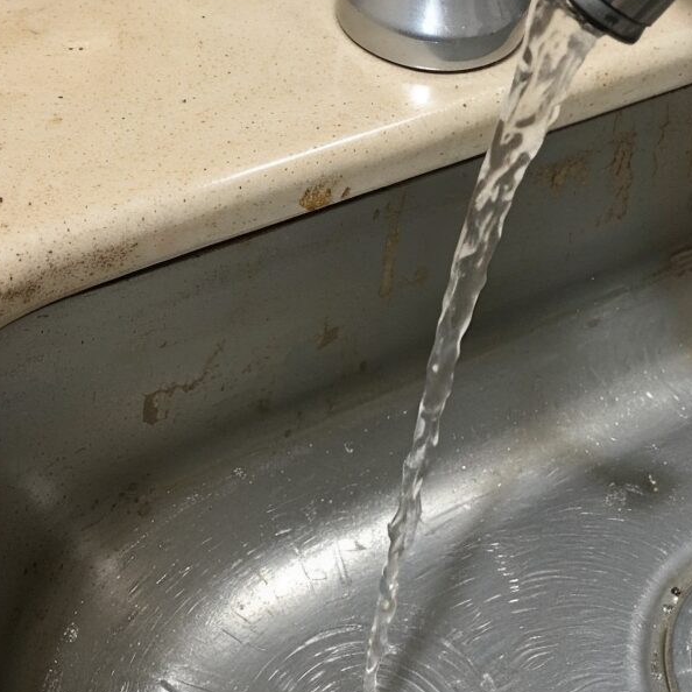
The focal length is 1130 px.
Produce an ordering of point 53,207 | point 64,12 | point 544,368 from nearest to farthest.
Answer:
point 53,207 < point 64,12 < point 544,368

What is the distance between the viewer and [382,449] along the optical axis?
0.55m

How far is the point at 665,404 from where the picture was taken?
0.60m

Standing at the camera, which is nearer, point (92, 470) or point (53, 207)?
point (53, 207)

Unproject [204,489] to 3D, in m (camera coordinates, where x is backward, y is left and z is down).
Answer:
(-0.52, 0.06, 0.07)

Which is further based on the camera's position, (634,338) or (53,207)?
(634,338)

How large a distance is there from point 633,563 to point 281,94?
11.1 inches

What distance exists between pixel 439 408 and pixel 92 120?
0.57 ft

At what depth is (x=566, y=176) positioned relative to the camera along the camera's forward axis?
20.5 inches

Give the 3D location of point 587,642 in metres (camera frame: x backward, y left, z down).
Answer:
(-0.52, -0.11, 0.14)

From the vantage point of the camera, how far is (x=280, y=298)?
48 centimetres

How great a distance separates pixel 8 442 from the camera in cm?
44

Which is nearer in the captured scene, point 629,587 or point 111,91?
point 111,91

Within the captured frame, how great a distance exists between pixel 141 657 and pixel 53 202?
203 mm

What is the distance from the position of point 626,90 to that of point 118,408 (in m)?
0.25

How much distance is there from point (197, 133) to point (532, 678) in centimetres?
28

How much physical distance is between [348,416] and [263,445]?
44 millimetres

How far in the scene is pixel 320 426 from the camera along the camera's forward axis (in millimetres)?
545

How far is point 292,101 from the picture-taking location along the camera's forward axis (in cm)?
44

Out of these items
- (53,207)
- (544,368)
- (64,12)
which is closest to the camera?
(53,207)

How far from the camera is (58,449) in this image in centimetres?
46

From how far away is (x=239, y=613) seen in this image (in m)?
0.51

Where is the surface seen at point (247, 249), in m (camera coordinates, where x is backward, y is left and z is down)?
(-0.45, 0.04, -0.04)
